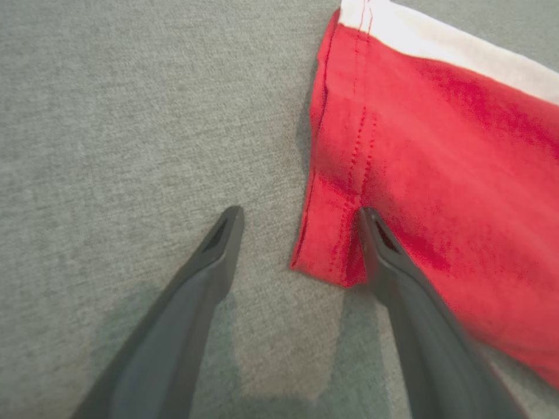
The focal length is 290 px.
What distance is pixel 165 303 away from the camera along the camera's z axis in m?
0.069

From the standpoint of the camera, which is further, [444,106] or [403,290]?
[444,106]

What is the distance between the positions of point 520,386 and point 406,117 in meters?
0.112

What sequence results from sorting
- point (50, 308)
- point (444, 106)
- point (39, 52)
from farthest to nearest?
point (444, 106) > point (39, 52) > point (50, 308)

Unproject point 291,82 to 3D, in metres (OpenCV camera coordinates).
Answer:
(0.005, -0.056, 0.123)

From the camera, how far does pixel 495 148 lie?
0.408 ft

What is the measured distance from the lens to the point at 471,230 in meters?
0.091

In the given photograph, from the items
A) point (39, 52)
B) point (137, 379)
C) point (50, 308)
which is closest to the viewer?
point (137, 379)

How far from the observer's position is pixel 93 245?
86 mm

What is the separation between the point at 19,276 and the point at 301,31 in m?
0.149

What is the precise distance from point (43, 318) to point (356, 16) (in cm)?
16.7

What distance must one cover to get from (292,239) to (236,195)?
0.025 metres

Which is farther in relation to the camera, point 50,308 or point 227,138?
point 227,138

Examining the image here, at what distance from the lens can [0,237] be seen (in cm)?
8.1

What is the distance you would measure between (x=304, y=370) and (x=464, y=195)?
0.252 feet

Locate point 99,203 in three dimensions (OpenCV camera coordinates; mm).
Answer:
(-56, -2, 90)

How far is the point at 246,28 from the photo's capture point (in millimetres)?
131

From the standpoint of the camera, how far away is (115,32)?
0.115 m

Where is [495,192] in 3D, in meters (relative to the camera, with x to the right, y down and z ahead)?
(0.085, -0.007, 0.106)

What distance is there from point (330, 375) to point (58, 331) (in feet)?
0.257

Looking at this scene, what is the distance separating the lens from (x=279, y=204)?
0.102 meters

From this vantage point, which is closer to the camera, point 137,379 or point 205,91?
point 137,379

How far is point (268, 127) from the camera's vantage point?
0.369 feet
